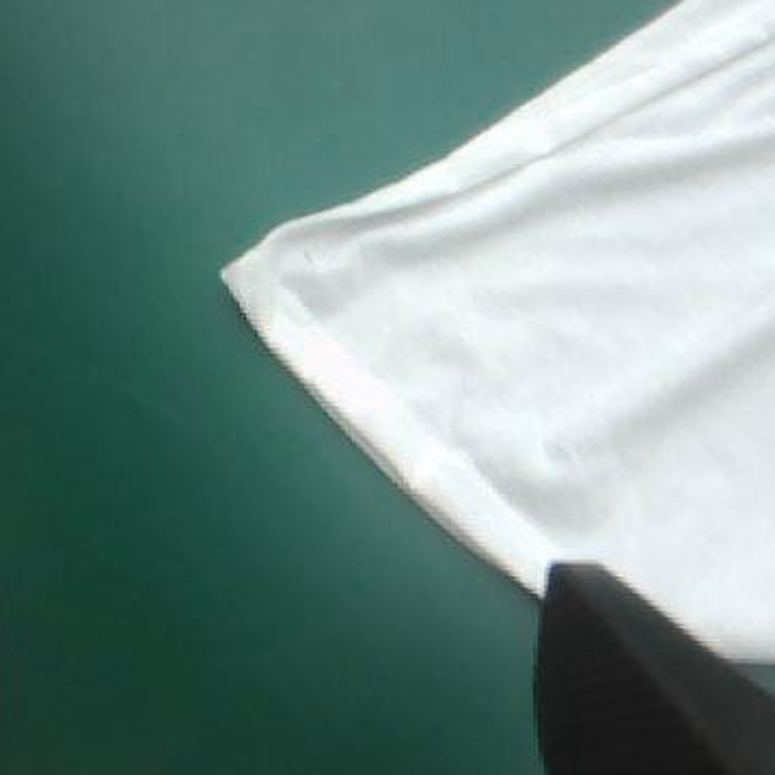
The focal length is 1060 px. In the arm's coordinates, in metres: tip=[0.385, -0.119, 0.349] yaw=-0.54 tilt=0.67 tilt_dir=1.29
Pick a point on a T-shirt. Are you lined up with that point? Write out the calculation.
T-shirt: pixel (678, 324)
Going straight down, the gripper lands at: (421, 653)
Offset right in the picture ≈ 0.099 m
Offset up in the picture ≈ 0.112 m
Picture right, in the arm's axes = (cos(yaw), sin(yaw)) = (cos(-0.54), sin(-0.54)) = (0.858, -0.514)
Picture up, in the arm's axes = (-sin(yaw), cos(yaw)) = (0.514, 0.858)
Move = offset right × picture right + offset up × picture up = 0.099 × (0.858, -0.514) + 0.112 × (0.514, 0.858) = (0.143, 0.045) m
Target = tip + move = (0.385, -0.119) + (0.143, 0.045) = (0.528, -0.074) m
Distance to move = √(0.143² + 0.045²) = 0.150 m
Lined up (within 0.02 m)? 0.150 ≥ 0.02, so no
